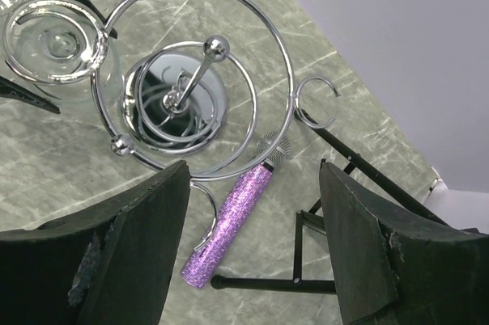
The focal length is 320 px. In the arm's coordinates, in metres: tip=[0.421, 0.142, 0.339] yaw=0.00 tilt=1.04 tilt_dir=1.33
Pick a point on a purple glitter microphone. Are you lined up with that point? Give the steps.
Purple glitter microphone: pixel (204, 260)
Where the gripper would land, going straight down: (177, 167)
Error right in the picture ~ 0.035 m
Error up in the picture ~ -0.123 m
Picture right, in the arm's axes = (cos(yaw), sin(yaw)) = (cos(0.00), sin(0.00)) = (1.000, 0.000)
Picture up, in the arm's axes = (-sin(yaw), cos(yaw)) = (0.000, 1.000)
Move = error right * picture right + error up * picture up = 0.035 * (1.000, 0.000) + (-0.123) * (0.000, 1.000) = (0.035, -0.123) m
Target = tip + move = (0.421, 0.142) + (0.035, -0.123) = (0.456, 0.019) m
Distance to move = sqrt(0.035**2 + (-0.123)**2) = 0.128 m
Lined up (within 0.02 m)? 0.128 >= 0.02, so no
